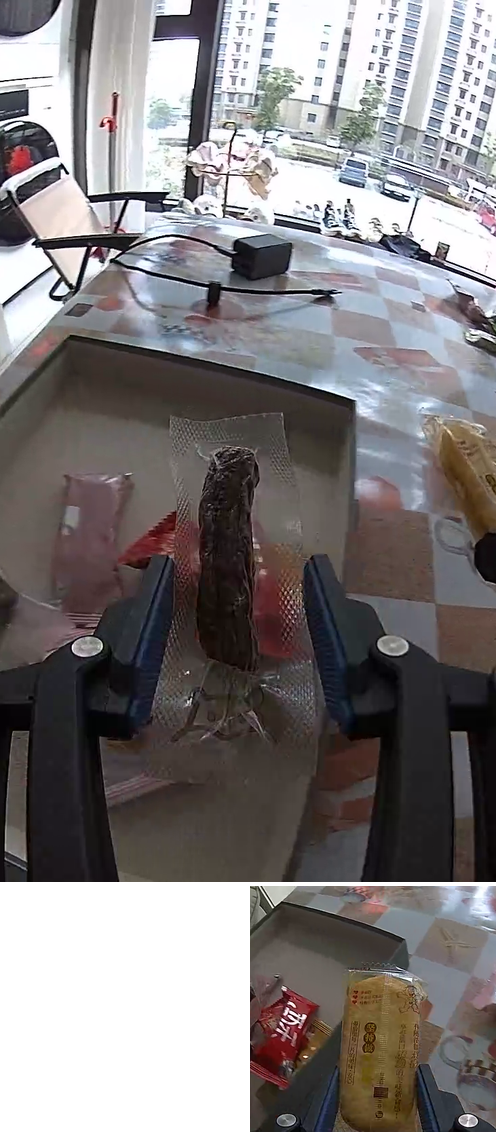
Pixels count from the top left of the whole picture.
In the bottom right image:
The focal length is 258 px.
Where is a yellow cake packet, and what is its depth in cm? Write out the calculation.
Location: (381, 1046)
Edges: (341, 1047), (418, 1055)
Size in pixels = √((418 - 341)² + (1055 - 1047)²) = 77 px
True size ≈ 3.5 cm
Distance = focal length · true size / size in pixels = 258 · 3.5 / 77 = 11.7 cm
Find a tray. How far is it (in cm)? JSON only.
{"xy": [333, 929], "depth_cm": 28.6}
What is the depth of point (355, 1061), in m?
0.114
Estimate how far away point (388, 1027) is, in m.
0.118
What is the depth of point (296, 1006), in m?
0.222
